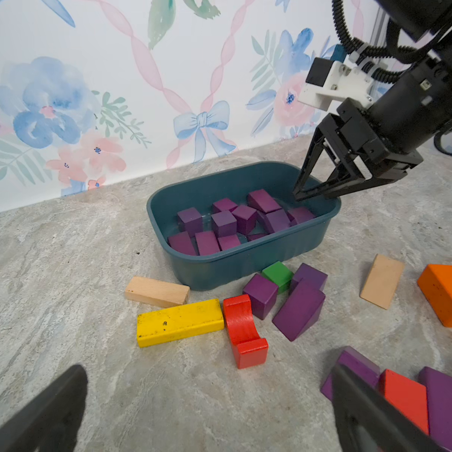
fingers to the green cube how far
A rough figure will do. 23 centimeters
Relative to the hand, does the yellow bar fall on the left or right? Left
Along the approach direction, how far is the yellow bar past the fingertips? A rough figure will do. 13 centimeters
